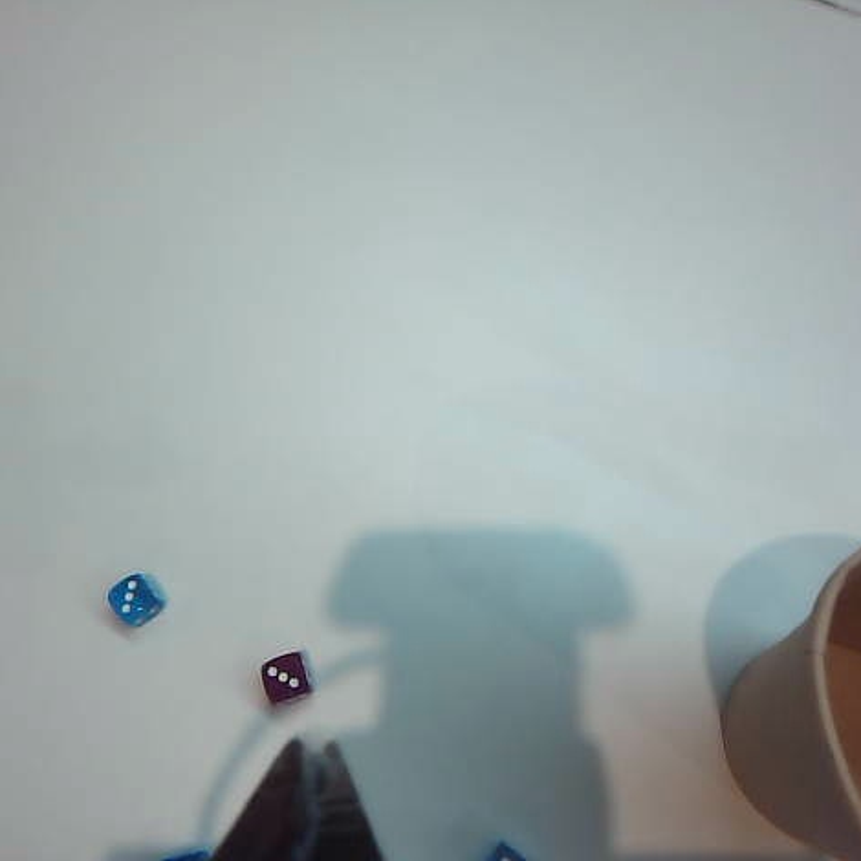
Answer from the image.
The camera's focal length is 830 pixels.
> If this image had been mistakenly mirrored left-to-right, on which side of the purple dice @ <288, 673> would the blue die @ <136, 596> appear, right or left?
Right.
> Would light from a torch held at the purple dice @ <288, 673> have to travel left or right across the picture to reach the blue die @ <136, 596>?
Left.
